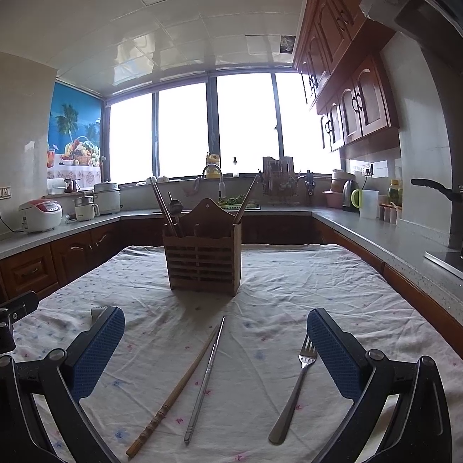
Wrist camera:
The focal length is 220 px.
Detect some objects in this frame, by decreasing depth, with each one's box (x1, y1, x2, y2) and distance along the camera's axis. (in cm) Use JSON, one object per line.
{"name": "yellow bottle", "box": [206, 153, 221, 178], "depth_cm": 191.7}
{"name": "white rice cooker", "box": [94, 182, 121, 215], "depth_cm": 182.6}
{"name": "pink plastic bowl", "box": [323, 191, 343, 209], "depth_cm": 151.7}
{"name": "electric kettle", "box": [342, 180, 359, 213], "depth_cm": 126.5}
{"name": "white rice cooker", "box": [19, 199, 62, 233], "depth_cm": 105.0}
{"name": "metal ladle", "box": [168, 192, 184, 237], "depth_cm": 46.7}
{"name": "wooden utensil holder", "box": [163, 224, 241, 296], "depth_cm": 42.8}
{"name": "silver fork", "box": [268, 334, 317, 445], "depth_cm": 23.5}
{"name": "metal chopstick", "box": [184, 316, 225, 444], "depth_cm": 15.4}

